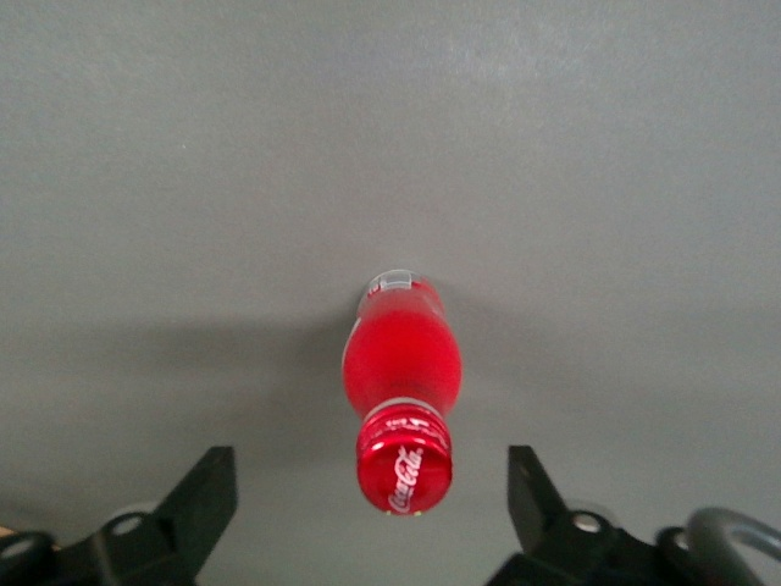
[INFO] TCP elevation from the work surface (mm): 133
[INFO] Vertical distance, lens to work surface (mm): 270
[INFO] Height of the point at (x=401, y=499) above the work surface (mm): 160
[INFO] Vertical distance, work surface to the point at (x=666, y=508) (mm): 0
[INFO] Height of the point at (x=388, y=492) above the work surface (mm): 160
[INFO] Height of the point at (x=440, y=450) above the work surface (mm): 159
